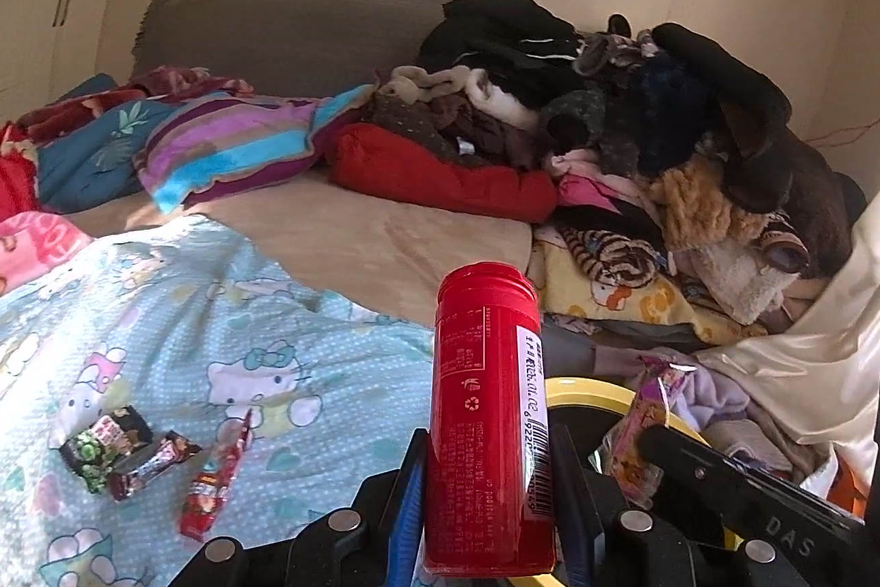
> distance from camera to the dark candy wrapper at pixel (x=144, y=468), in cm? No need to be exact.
Close to 21 centimeters.
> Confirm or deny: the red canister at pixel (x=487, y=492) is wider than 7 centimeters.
no
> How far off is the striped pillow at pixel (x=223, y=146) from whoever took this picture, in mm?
575 millimeters, roughly.
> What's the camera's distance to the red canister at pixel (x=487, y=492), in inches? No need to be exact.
Close to 4 inches.
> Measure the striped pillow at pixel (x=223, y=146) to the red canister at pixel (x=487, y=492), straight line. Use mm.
Somewhere around 773 millimeters.
